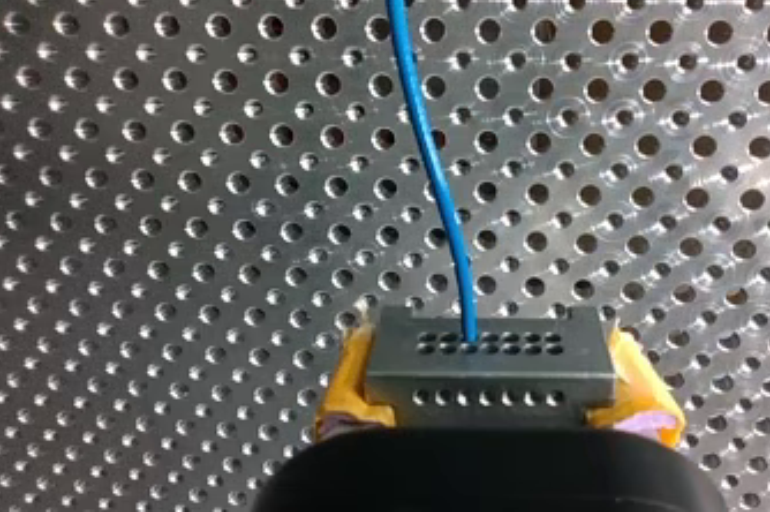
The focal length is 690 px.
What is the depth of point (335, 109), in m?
0.266
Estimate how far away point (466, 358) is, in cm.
11.6
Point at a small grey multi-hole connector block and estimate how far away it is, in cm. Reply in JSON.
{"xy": [522, 379], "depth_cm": 11.2}
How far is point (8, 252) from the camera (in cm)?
30.4
